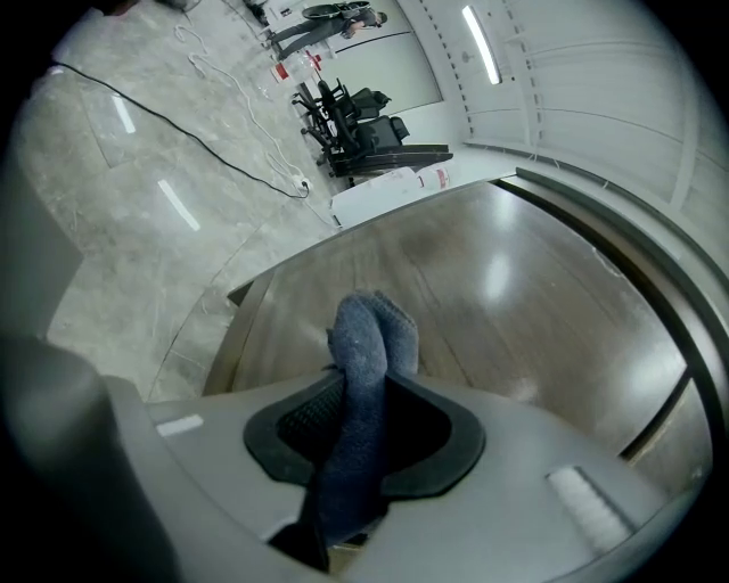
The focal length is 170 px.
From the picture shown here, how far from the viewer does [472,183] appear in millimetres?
251

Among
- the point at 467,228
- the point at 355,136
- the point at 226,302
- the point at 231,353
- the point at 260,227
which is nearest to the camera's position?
the point at 467,228

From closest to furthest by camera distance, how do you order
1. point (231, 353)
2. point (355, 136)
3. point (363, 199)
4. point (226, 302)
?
point (231, 353)
point (226, 302)
point (363, 199)
point (355, 136)

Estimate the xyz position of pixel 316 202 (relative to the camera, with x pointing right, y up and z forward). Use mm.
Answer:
(-394, 641, 1192)

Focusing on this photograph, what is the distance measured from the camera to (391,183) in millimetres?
1315

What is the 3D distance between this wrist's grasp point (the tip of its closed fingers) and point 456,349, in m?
0.07

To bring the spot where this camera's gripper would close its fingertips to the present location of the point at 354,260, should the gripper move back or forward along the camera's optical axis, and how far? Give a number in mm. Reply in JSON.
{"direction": "forward", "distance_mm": 123}

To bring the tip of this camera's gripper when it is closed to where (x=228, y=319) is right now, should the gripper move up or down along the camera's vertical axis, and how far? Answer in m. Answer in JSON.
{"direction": "down", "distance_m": 0.033}

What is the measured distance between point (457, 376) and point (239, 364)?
0.25 metres

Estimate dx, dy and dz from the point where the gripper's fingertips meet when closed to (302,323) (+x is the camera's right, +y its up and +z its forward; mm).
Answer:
(-69, 10, 81)

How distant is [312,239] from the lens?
0.97 metres

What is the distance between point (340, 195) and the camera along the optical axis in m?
1.54

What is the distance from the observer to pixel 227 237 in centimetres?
42.4

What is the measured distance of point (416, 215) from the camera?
0.24 meters

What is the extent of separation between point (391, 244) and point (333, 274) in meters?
0.09

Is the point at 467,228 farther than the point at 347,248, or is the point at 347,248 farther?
the point at 347,248

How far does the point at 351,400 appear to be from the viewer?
0.09 meters

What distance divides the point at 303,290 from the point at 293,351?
9.2cm

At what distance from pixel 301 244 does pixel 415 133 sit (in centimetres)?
349.1

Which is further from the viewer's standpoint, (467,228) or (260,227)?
(260,227)

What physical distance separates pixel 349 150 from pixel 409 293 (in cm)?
201.5

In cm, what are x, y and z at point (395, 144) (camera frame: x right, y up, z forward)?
(34.3, 176.1, 173.7)

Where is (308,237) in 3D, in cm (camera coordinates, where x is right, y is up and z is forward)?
(-34.3, 28.1, 92.8)

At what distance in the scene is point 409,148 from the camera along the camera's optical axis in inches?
74.64

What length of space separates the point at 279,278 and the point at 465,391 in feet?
1.03

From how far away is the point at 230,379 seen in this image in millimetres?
172
